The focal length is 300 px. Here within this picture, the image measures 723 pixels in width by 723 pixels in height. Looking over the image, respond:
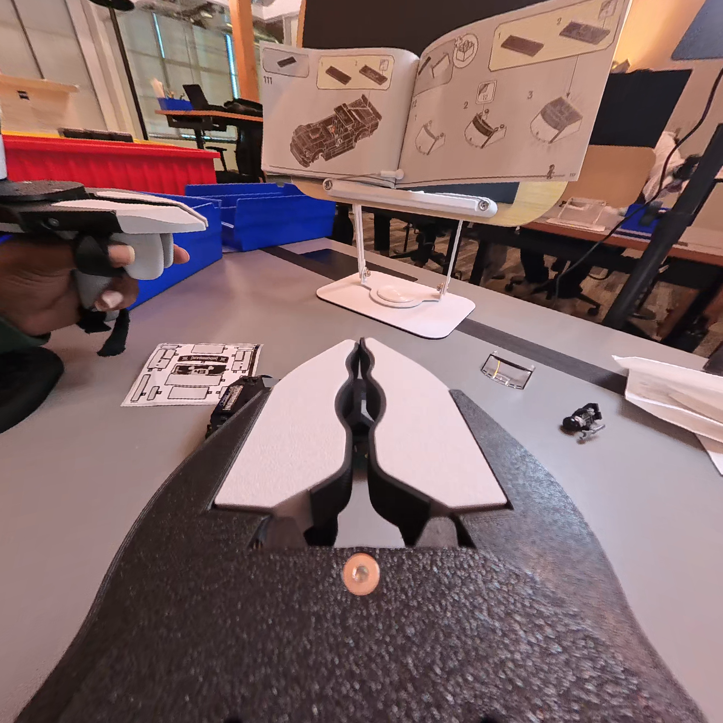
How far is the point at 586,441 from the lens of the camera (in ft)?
0.889

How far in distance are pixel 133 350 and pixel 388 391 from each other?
1.145 ft

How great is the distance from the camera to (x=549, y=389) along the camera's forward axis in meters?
0.328

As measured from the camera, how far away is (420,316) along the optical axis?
1.458 ft

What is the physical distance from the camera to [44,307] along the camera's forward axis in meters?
0.246

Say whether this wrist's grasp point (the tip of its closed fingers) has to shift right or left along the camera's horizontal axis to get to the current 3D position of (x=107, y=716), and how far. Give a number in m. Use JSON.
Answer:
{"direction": "left", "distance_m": 0.031}

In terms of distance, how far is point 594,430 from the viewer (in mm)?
269

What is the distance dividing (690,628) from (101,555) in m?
0.326

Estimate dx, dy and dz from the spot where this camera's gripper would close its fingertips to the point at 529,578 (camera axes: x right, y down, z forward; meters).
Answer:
(0.027, 0.043, -0.095)

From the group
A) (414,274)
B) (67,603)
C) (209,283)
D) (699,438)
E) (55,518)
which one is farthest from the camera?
(414,274)

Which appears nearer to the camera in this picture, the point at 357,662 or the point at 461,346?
the point at 357,662

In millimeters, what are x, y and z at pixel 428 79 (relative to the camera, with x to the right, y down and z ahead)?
(68, -288, 310)

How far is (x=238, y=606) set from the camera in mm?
46

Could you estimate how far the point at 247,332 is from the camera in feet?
1.249

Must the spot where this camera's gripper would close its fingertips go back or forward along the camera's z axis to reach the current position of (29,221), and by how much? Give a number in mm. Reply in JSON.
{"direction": "forward", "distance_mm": 55}

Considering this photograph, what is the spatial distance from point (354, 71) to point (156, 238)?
289 mm

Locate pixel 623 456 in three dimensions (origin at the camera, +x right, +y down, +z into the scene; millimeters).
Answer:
(225, 82, 260)

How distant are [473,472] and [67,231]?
30.5cm

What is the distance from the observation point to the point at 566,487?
23.0 centimetres

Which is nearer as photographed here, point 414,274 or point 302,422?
point 302,422

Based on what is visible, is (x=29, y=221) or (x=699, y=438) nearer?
(x=29, y=221)

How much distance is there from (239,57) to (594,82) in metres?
4.942

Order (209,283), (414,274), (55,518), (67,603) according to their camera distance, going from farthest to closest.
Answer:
1. (414,274)
2. (209,283)
3. (55,518)
4. (67,603)

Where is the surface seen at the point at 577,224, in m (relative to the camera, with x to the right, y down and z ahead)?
(0.972, -0.617, 1.363)

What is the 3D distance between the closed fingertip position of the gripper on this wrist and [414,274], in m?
0.508

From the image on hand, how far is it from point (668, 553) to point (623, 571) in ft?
0.134

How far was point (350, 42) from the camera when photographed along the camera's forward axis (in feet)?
1.132
